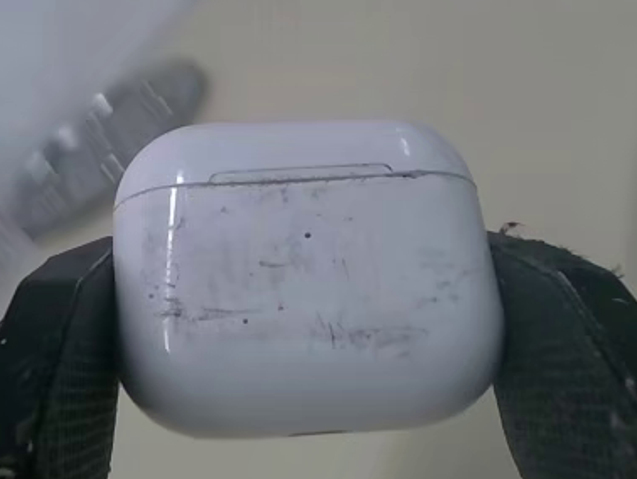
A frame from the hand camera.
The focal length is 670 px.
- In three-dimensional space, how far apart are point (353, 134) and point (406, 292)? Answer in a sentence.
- As the crow flies, point (353, 134) to point (406, 292) is 25 mm.
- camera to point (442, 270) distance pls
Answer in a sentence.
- Point (442, 270) sits 86 mm from the camera.
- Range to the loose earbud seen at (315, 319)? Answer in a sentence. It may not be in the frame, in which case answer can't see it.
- can't see it
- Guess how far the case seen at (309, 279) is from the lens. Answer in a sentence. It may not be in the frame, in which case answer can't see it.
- The camera is separated from the case seen at (309, 279) by 84 mm.
